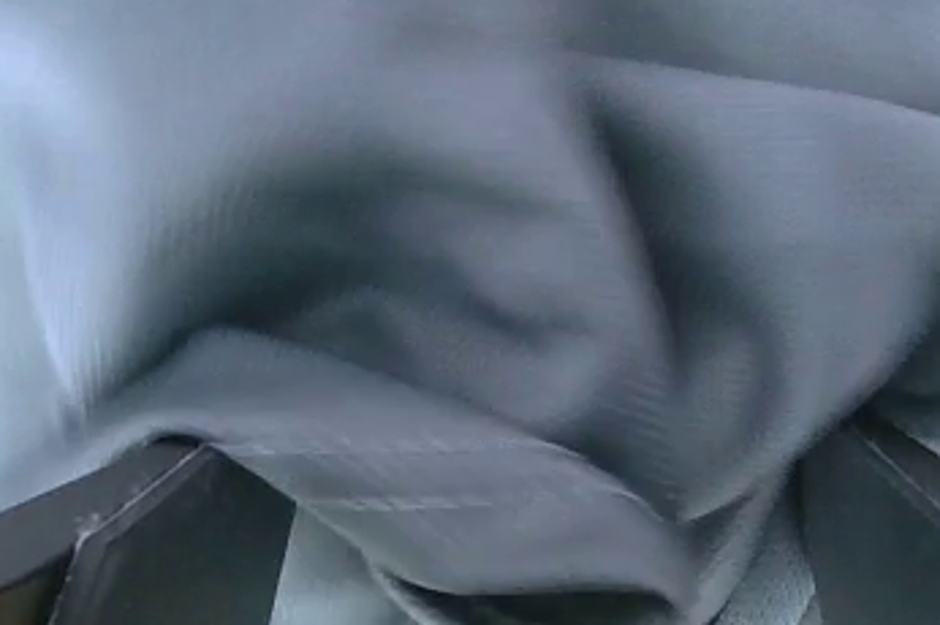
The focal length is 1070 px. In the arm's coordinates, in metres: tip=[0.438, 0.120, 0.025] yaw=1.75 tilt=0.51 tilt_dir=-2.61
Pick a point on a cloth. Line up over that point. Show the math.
Cloth: pixel (476, 80)
Going straight down, the gripper lands at: (541, 412)
Error right in the picture ≈ -0.005 m
Error up in the picture ≈ 0.050 m
Picture right, in the arm's axes = (cos(yaw), sin(yaw)) = (cos(1.75), sin(1.75)) = (-0.178, 0.984)
Picture up, in the arm's axes = (-sin(yaw), cos(yaw)) = (-0.984, -0.178)
Move = error right × picture right + error up × picture up = -0.005 × (-0.178, 0.984) + 0.050 × (-0.984, -0.178) = (-0.048, -0.014) m
Target = tip + move = (0.438, 0.120) + (-0.048, -0.014) = (0.390, 0.106) m
Distance to move = √((-0.048)² + (-0.014)²) = 0.050 m
Lined up before the move (within 0.02 m)? 0.050 ≥ 0.02, so no
